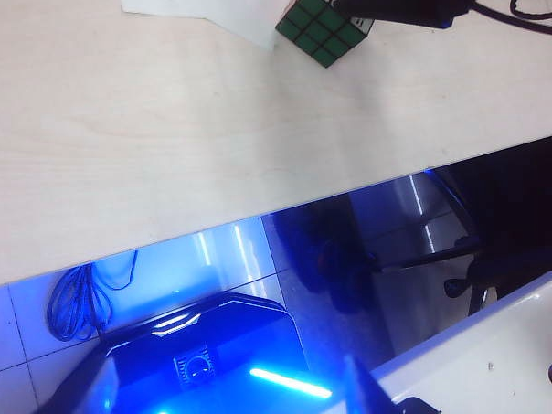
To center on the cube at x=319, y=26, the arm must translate right.
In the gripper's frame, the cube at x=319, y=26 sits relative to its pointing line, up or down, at 38 mm up.
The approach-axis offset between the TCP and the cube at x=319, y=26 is 285 mm.
